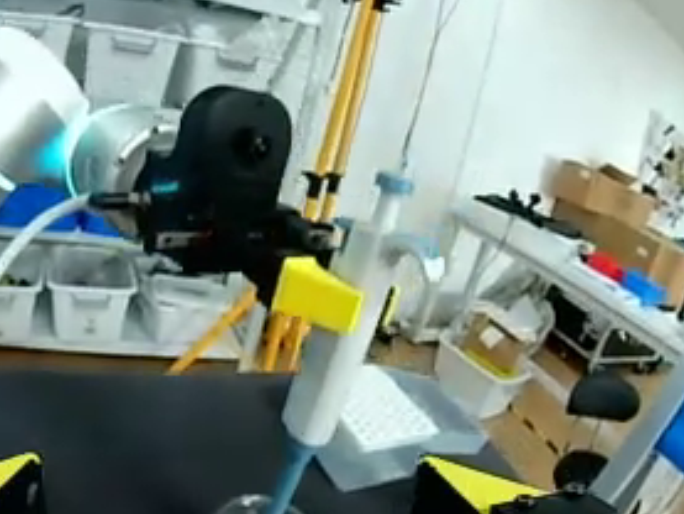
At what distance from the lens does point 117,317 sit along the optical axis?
64.69 inches

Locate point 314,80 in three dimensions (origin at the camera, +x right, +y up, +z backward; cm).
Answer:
(-7.4, 58.4, -166.2)

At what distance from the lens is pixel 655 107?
374.7 cm

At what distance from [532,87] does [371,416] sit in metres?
2.967

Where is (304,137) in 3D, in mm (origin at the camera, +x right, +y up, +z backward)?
(-117, 404, -1727)

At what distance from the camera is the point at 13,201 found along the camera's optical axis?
1333 millimetres

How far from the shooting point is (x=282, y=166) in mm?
308

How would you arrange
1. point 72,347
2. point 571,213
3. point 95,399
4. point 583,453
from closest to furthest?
point 95,399
point 583,453
point 72,347
point 571,213

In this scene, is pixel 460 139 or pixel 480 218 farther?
pixel 460 139

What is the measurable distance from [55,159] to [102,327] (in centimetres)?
144.7

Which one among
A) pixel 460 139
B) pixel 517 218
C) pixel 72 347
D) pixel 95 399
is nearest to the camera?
pixel 95 399

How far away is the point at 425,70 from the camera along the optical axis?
2.514 meters

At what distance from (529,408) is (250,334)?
148.3cm

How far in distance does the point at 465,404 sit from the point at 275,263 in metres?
2.212

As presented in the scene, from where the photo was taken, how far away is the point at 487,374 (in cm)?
217.2

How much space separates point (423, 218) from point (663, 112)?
9.163ft

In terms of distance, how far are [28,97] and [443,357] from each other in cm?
225.4

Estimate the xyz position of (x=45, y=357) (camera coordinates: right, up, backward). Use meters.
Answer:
(-1.035, -0.353, -1.601)

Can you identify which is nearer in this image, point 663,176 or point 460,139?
point 460,139

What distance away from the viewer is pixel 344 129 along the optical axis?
6.592 feet

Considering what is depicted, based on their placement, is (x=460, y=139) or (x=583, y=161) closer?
(x=460, y=139)

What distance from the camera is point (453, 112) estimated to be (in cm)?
273.6

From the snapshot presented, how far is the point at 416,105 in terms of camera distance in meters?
2.574
